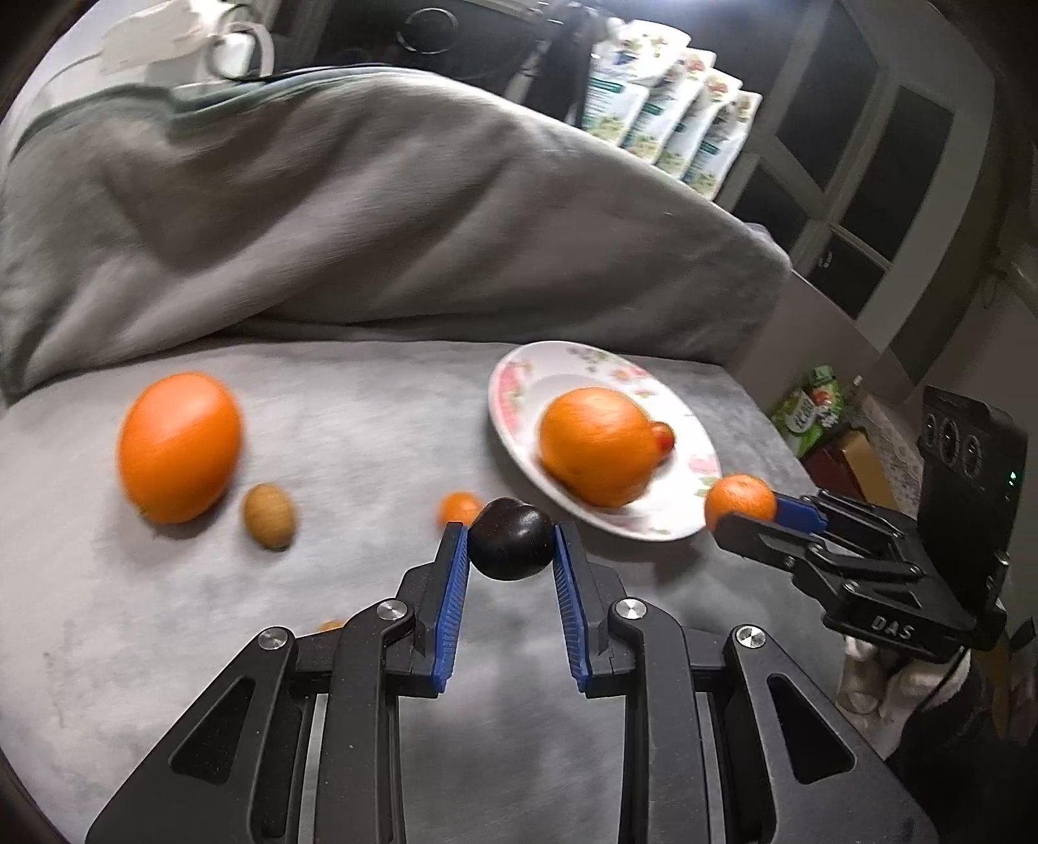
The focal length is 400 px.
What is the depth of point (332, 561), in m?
0.167
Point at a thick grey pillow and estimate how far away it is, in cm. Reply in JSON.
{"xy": [364, 215], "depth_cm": 21.2}
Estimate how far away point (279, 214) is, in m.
0.198
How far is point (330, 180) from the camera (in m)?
0.199
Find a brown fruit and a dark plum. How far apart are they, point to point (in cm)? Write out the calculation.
Brown fruit: at (270, 518), depth ≈ 15.1 cm
Dark plum: at (511, 537), depth ≈ 11.1 cm
Difference in the image plane ≈ 10.7 cm
Depth difference = 15.1 - 11.1 = 4.0 cm
Straight-line distance = sqrt(difference in the image plane^2 + depth difference^2) = sqrt(10.7^2 + 4.0^2) = 11.4 cm
